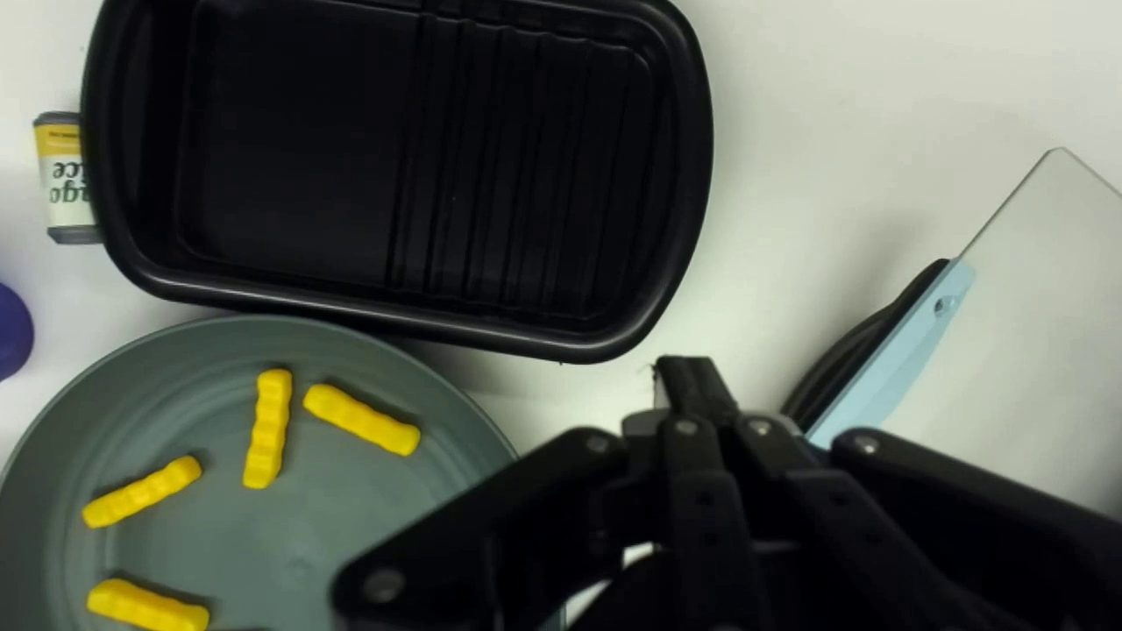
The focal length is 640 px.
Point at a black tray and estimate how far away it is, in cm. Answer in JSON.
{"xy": [399, 167], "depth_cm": 29.4}
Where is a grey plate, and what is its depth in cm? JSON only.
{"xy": [247, 549], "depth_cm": 30.9}
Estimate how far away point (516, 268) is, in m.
0.296
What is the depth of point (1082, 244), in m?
0.290
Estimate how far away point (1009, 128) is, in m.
0.286
